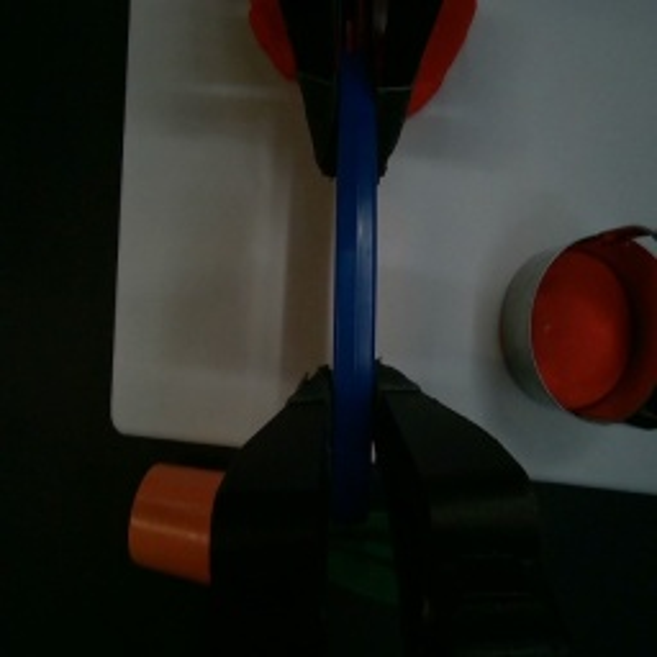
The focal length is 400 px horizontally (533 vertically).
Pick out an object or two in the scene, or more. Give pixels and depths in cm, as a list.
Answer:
- long blue handle (358, 234): 12.0 cm
- orange cylinder (175, 517): 18.2 cm
- white cutting board (221, 234): 20.2 cm

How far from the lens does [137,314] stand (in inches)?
8.06

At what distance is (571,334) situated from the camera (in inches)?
6.96

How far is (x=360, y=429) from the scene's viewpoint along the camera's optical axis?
0.113 metres

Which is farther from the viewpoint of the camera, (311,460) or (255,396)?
(255,396)

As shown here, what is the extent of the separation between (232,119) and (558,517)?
21.3 centimetres

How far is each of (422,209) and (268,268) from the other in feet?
0.255

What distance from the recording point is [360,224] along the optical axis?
12.1 centimetres

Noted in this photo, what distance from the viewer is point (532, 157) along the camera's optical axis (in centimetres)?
19.0

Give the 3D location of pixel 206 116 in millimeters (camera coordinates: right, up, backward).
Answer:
(-62, 81, -204)

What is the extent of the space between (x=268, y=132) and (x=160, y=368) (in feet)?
0.343

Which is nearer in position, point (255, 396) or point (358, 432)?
point (358, 432)

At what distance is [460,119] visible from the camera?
0.193 m

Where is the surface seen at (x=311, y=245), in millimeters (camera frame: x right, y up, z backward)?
(-8, 31, -198)

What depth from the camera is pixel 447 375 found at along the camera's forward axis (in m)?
0.189

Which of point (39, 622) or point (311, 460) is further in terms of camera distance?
point (39, 622)

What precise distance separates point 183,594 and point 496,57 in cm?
25.2

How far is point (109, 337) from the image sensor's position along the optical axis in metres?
0.207
